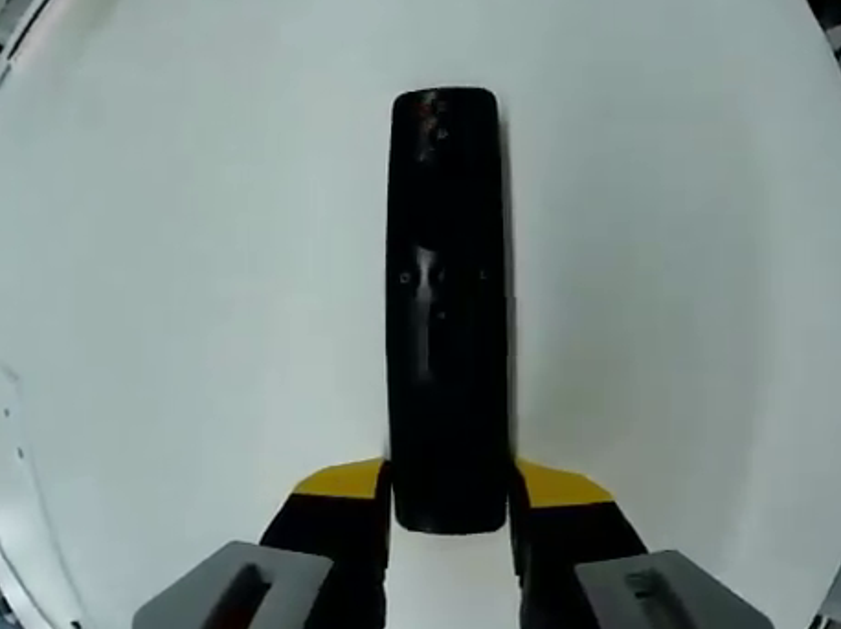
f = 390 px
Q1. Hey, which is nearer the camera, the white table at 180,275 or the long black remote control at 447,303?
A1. It looks like the long black remote control is nearer.

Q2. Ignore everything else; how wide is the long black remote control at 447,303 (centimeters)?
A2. That'd be about 3.6 centimeters.

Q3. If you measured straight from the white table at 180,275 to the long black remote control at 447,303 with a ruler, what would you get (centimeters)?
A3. Around 11.5 centimeters.

